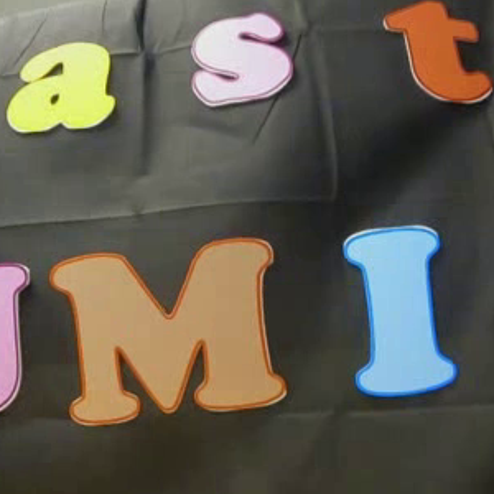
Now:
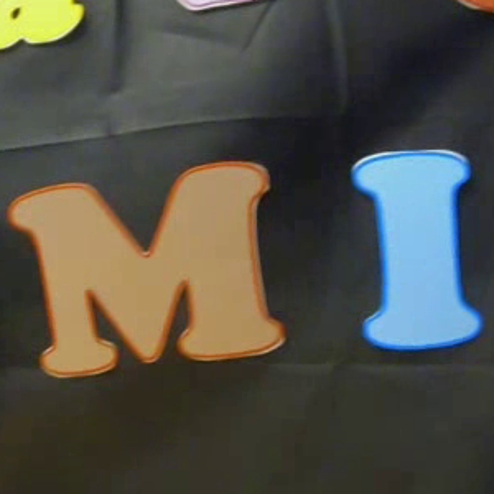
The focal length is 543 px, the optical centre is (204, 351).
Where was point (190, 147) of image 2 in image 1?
[206, 225]
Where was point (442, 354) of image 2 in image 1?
[424, 399]
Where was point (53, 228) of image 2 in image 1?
[87, 291]
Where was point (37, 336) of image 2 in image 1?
[66, 389]
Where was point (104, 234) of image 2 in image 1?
[133, 298]
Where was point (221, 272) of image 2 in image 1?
[233, 333]
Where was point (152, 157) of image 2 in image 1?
[174, 233]
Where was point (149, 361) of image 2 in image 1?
[168, 411]
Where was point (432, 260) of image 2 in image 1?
[412, 319]
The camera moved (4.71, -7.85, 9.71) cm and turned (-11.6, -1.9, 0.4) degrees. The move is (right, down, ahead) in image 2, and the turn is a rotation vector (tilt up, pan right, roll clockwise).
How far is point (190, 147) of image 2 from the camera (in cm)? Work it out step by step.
In image 1: (206, 225)
Lens distortion: too large to triangulate
Depth by eye ≈ 66.7 cm
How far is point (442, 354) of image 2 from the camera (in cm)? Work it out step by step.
In image 1: (424, 399)
Lens distortion: too large to triangulate
Depth by eye ≈ 62.8 cm
